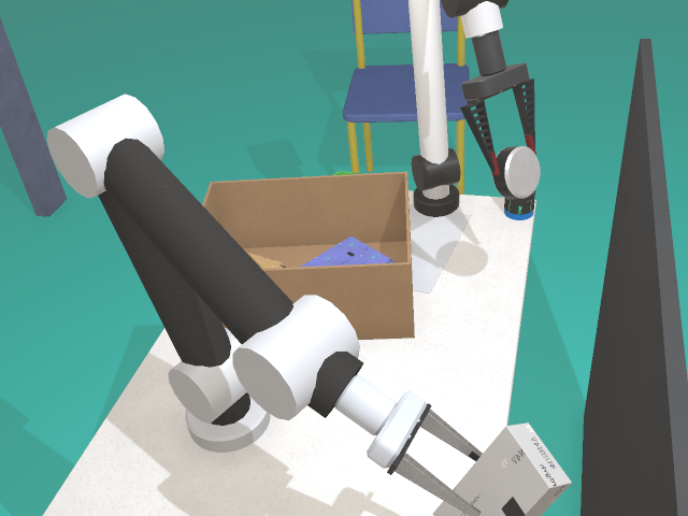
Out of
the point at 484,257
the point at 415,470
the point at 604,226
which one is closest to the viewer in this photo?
the point at 415,470

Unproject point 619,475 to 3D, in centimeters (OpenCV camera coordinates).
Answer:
(40.3, 31.8, 111.6)

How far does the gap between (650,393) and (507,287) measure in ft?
2.011

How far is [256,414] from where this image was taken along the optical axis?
4.069ft

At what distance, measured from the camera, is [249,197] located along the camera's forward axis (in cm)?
157.8

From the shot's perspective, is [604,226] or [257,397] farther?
[604,226]

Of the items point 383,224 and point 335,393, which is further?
point 383,224

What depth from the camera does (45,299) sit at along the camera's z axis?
107.82 inches

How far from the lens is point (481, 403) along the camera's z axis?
126.0 centimetres

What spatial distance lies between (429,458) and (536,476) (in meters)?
0.385

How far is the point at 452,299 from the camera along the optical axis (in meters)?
1.472

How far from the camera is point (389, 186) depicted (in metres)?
1.547

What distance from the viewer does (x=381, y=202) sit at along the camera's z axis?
1.572 m

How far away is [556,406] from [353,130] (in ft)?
3.837

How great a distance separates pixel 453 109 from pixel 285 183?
4.040 feet

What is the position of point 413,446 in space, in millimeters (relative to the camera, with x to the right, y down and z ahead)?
(109, 296, 1203)

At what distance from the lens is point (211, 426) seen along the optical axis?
4.033 feet

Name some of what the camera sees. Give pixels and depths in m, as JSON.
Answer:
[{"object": "can", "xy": [517, 172], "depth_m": 1.238}, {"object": "box", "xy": [511, 477], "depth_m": 0.840}]
